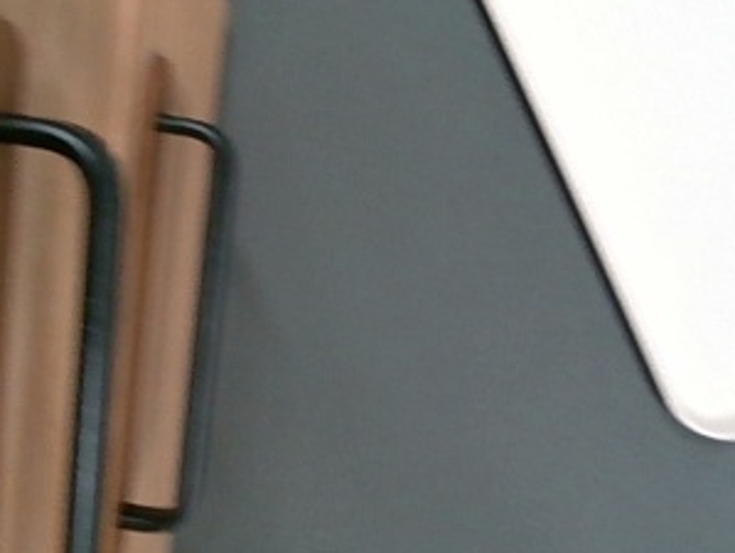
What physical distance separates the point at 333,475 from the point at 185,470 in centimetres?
14.8

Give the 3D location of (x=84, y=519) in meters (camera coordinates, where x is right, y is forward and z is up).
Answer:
(-0.070, 0.231, -0.061)

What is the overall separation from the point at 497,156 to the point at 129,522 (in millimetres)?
255

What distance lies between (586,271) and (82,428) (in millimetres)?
327

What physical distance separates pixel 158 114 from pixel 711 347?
0.309 m

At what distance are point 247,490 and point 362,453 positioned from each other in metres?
0.069

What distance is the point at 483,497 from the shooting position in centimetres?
51.8

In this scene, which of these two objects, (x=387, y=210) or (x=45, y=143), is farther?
(x=387, y=210)

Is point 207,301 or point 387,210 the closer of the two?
point 207,301

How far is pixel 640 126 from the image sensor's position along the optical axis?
48.3cm

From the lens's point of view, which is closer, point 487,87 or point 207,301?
point 207,301

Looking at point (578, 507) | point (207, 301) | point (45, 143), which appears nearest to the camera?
point (45, 143)

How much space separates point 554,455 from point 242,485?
6.77 inches

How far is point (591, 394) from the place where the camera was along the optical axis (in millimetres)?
506

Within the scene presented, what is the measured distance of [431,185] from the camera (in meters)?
0.493

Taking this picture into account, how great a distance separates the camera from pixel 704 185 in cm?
48.7

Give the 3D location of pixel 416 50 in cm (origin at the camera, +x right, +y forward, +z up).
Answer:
(2.4, 48.3, 11.4)

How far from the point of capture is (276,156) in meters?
0.495

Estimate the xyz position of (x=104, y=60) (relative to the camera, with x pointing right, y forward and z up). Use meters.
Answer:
(-0.087, 0.310, 0.071)

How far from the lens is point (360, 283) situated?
503mm

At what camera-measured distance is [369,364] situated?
1.671ft

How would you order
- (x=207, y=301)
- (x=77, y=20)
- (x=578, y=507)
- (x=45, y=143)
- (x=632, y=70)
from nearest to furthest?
(x=45, y=143) → (x=77, y=20) → (x=207, y=301) → (x=632, y=70) → (x=578, y=507)

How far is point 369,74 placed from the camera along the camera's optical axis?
19.14 inches
